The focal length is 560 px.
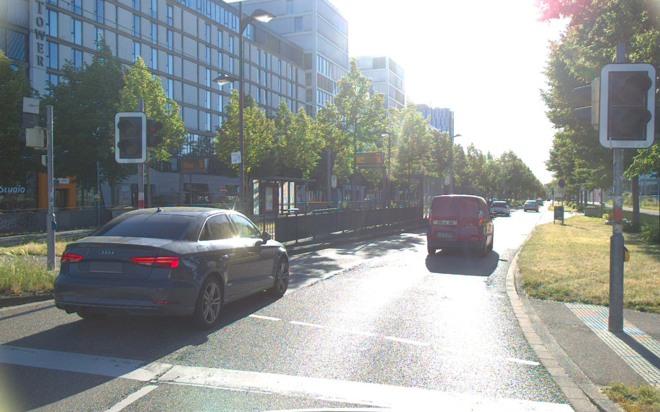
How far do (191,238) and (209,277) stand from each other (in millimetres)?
529

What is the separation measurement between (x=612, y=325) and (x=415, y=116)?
27769 millimetres

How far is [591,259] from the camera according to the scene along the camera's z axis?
1400 cm

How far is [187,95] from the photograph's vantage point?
238ft

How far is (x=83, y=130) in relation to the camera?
131 feet

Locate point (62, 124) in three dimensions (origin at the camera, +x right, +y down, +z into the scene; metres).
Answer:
(-19.19, -5.24, 39.08)

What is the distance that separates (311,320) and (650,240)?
17981 millimetres

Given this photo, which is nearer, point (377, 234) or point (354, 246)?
point (354, 246)

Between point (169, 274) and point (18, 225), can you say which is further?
point (18, 225)

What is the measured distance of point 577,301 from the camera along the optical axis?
353 inches

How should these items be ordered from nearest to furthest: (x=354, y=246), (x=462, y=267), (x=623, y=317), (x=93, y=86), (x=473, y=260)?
(x=623, y=317) < (x=462, y=267) < (x=473, y=260) < (x=354, y=246) < (x=93, y=86)

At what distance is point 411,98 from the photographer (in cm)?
3384

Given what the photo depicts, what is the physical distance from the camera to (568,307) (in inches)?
335

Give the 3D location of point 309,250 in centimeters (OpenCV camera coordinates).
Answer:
(-81, 139, 1701)

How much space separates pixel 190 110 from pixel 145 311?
70877mm

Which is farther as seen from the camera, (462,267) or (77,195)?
(77,195)

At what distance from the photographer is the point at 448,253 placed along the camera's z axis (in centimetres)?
1722

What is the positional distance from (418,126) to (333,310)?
28.0m

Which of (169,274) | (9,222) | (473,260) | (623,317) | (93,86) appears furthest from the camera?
(93,86)

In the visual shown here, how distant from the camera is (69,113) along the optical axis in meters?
38.5

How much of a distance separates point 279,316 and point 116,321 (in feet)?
8.29

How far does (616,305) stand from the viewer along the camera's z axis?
28.2 feet

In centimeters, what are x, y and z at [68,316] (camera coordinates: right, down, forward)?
(-267, 109, 554)
